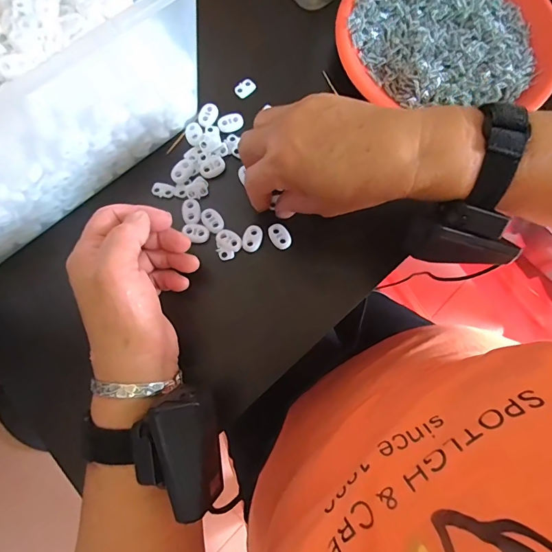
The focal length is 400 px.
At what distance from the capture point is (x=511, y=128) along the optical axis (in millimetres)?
229

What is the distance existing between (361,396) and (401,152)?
7.92 inches

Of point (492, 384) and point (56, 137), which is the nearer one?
point (492, 384)

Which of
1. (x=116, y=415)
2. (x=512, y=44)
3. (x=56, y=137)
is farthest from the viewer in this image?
(x=512, y=44)

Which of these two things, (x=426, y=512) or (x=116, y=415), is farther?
(x=116, y=415)

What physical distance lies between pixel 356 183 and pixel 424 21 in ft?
0.72

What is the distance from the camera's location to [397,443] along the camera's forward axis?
22.1cm

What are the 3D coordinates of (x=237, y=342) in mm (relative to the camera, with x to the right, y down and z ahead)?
(-31, 54, 325)

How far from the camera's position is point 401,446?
219 millimetres

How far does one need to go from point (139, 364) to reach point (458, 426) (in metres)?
0.18

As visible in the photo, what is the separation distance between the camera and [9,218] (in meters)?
0.29

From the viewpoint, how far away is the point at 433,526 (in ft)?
0.58

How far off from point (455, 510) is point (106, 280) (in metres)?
0.21

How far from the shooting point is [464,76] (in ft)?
1.14

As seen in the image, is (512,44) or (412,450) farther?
(512,44)

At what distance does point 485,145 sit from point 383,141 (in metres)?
0.06

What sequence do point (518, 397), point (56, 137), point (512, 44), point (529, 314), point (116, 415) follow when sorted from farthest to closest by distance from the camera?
point (529, 314)
point (512, 44)
point (56, 137)
point (116, 415)
point (518, 397)

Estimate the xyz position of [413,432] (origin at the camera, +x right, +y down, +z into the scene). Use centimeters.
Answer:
(7.8, 8.9, 22.4)

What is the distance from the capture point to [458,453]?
0.19 m

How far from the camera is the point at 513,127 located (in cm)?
22.9

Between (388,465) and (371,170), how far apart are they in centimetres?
16.8

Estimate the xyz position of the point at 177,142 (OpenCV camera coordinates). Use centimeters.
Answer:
(-8.7, -11.8, 35.0)

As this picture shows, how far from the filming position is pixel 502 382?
217 millimetres
